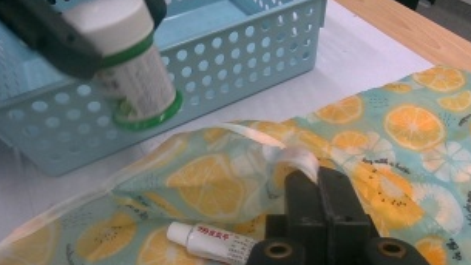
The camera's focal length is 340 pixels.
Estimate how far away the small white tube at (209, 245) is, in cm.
21.9
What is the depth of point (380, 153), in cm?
27.9
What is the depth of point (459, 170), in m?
0.265
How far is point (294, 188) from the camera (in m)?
0.108
